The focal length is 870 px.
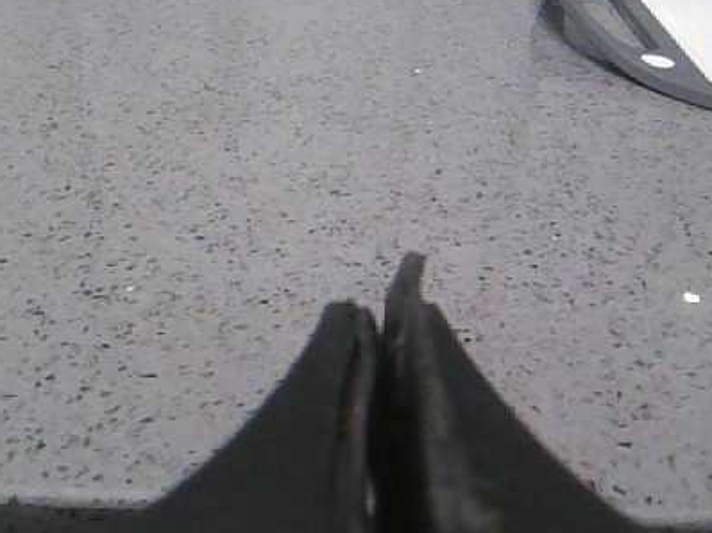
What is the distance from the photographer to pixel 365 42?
41.7 centimetres

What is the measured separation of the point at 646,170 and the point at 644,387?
12.3 cm

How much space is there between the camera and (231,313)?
0.781 ft

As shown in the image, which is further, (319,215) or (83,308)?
(319,215)

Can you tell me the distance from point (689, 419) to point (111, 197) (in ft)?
0.60

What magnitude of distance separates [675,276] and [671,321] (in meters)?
0.02

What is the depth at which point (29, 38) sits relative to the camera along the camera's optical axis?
0.39m

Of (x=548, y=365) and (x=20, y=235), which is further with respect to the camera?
(x=20, y=235)

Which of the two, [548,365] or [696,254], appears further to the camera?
[696,254]

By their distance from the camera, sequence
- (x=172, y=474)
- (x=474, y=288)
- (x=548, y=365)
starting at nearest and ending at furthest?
(x=172, y=474), (x=548, y=365), (x=474, y=288)

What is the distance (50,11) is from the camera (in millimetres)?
424

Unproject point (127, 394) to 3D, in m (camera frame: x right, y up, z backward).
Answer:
(-0.053, -0.029, -0.212)

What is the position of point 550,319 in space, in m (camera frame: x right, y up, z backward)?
(0.053, -0.014, -0.243)

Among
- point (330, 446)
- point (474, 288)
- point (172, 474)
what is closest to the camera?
point (330, 446)

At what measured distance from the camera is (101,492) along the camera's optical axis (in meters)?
0.19

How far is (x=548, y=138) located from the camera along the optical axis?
0.34 m

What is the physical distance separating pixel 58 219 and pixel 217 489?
214 millimetres

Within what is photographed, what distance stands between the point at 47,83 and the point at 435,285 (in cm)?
19.5

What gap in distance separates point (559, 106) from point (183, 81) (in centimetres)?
15.9

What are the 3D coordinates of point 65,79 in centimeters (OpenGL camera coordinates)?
(-11.9, 7.6, -35.8)

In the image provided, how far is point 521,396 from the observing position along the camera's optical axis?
21.7 centimetres

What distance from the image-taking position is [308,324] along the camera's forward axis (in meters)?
0.23

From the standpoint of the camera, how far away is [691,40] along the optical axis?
42.6 cm
